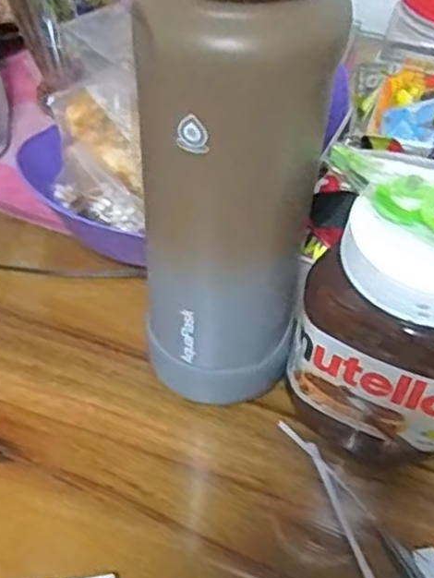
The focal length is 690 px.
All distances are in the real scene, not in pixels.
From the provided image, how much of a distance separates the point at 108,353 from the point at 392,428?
198 millimetres

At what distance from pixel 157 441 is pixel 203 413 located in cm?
3.6

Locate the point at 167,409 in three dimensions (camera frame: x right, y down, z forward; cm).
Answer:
(-3.3, 8.1, 44.4)

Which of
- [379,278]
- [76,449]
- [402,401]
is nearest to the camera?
[379,278]

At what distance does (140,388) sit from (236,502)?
102 mm

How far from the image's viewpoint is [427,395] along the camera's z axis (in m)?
0.36

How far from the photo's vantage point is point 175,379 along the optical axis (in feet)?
1.42

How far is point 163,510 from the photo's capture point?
394 millimetres

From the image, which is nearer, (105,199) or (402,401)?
(402,401)

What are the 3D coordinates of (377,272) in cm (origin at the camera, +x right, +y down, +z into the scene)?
(7.1, -0.5, 31.5)

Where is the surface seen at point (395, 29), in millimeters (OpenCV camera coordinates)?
(127, -183, 533)

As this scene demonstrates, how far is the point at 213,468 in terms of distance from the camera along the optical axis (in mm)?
416

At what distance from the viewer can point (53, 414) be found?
0.44 m

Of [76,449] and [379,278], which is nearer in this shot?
[379,278]

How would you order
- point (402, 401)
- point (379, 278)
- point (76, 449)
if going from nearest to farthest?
point (379, 278)
point (402, 401)
point (76, 449)

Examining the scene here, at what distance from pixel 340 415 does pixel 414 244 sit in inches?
4.88

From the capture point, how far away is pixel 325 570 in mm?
375

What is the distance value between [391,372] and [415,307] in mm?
59

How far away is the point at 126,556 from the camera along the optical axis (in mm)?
374

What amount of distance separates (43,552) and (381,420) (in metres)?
0.20

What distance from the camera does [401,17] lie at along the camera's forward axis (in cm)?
53.1

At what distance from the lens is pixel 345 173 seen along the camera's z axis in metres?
0.35

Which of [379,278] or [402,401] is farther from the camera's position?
[402,401]
